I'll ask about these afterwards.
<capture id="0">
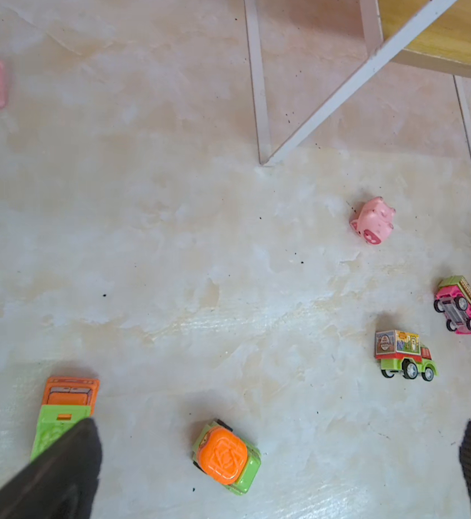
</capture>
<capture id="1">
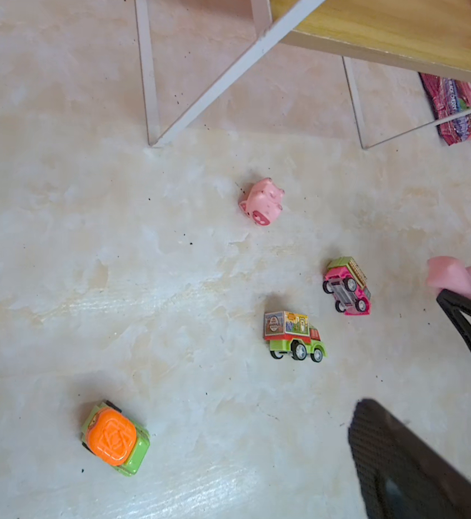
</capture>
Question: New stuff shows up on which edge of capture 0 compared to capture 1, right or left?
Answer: left

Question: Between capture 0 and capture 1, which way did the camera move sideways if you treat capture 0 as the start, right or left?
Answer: right

